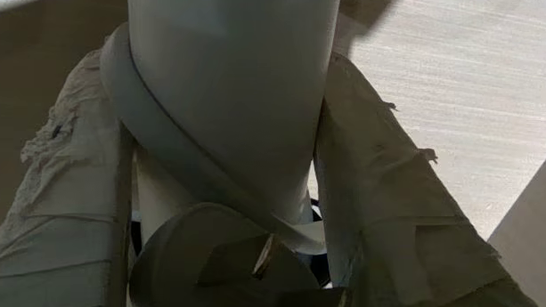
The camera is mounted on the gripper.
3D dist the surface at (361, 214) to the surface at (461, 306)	2.0 cm
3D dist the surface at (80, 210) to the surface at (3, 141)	8.0 cm
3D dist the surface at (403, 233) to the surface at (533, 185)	12.9 cm
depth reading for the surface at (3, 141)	14.8 cm
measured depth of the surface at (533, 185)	20.2 cm
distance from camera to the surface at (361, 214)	9.4 cm
